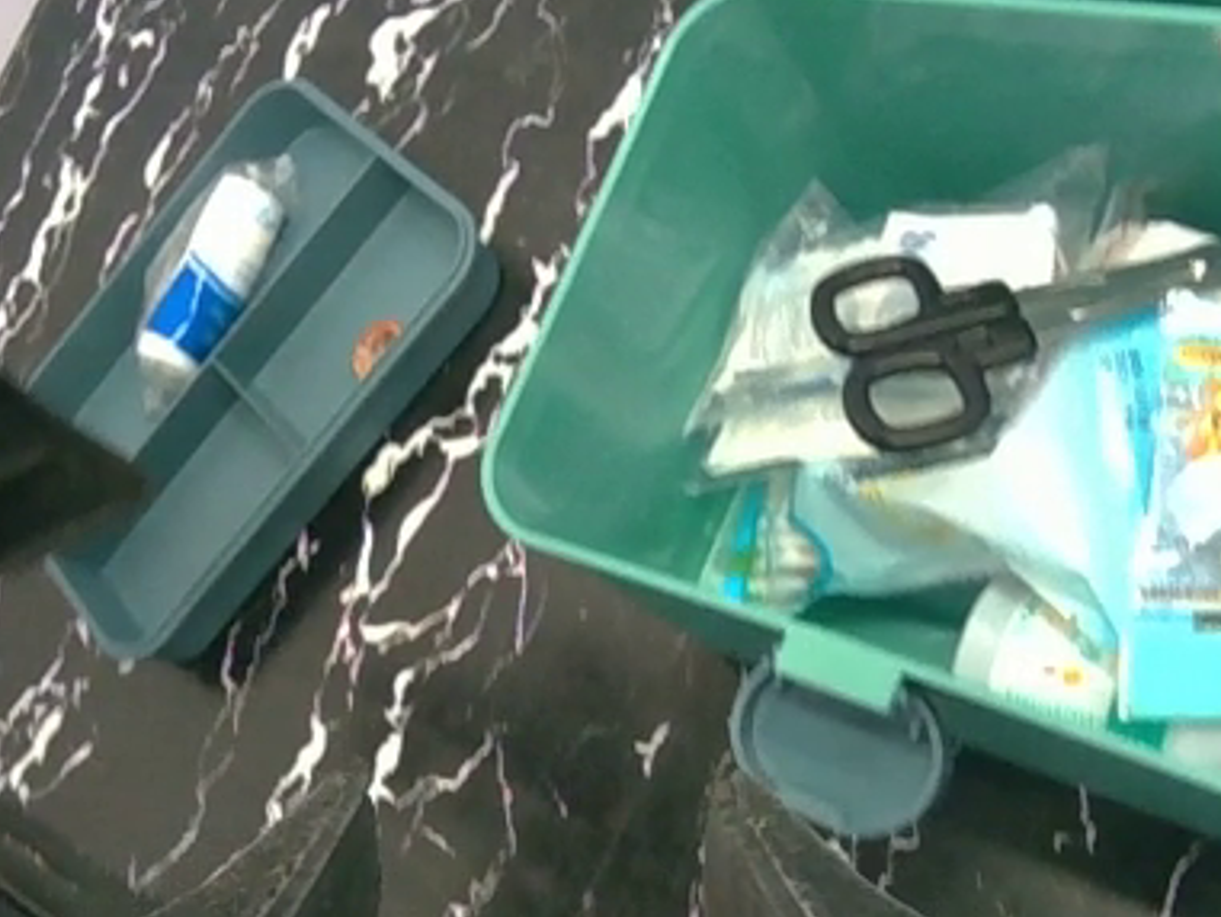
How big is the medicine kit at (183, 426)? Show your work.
Real span ≈ 22.0 cm
Endpoints: (56, 580), (405, 161)
Apparent span = √((405 - 56)² + (580 - 161)²) = 545 px
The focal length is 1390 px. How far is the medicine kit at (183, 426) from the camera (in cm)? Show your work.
Distance = focal length · real span / apparent span = 1390 · 22.0 / 545 = 56.1 cm
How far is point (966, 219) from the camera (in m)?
0.356
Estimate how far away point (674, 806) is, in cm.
43.5
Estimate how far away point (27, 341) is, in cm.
65.2
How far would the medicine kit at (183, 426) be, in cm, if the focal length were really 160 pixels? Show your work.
Distance = focal length · real span / apparent span = 160 · 22.0 / 545 = 6.5 cm
